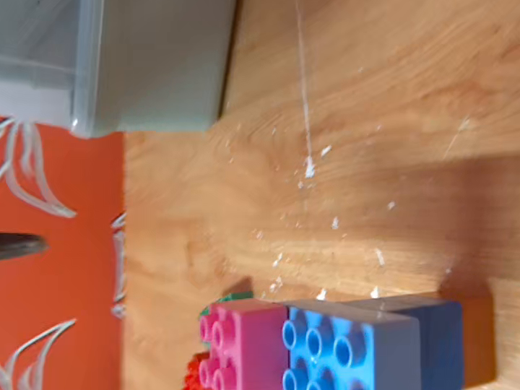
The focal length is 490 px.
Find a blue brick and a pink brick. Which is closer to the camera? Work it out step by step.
Blue brick: at (352, 375), depth: about 14.6 cm
Pink brick: at (242, 326), depth: about 16.7 cm
Compare the depths: 14.6 < 16.7
Closer to the camera: blue brick
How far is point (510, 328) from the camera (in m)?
0.190
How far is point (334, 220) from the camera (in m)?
0.292
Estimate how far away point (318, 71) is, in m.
0.312
